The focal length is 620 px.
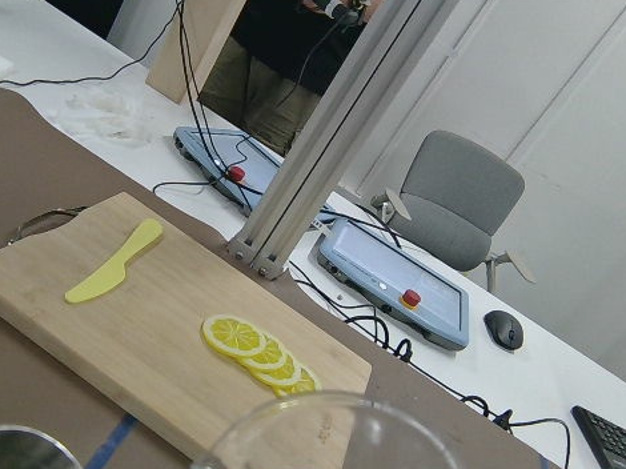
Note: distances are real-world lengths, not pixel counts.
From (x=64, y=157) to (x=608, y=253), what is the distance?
7.821 ft

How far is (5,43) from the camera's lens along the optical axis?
43.64 inches

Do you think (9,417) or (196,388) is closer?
(9,417)

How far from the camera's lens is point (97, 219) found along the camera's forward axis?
23.31 inches

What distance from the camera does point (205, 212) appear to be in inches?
38.77

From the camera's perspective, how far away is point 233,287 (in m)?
0.629

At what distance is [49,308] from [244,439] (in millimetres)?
257

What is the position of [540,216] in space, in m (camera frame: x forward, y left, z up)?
(2.559, -0.917, 0.074)

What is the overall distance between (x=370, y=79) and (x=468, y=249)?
5.583ft

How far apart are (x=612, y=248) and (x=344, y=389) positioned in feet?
7.465

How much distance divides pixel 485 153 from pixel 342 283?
1296 mm

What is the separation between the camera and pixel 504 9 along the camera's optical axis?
2.312 meters

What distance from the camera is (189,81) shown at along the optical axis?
1.312 meters

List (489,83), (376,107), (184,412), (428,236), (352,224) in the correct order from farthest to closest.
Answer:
(489,83)
(428,236)
(352,224)
(376,107)
(184,412)

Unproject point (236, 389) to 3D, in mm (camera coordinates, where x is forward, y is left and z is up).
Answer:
(508, 63, -128)

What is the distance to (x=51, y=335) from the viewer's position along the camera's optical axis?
1.459 feet

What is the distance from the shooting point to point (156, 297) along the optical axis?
54.6 cm

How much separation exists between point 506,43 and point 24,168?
210.8cm

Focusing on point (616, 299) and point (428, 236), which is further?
point (616, 299)

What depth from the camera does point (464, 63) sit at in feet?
7.888

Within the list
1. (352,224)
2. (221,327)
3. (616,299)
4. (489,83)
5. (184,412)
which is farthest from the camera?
(616,299)

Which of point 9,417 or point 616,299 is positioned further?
point 616,299

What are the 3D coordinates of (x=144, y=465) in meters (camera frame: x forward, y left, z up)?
(0.422, 0.116, -0.160)
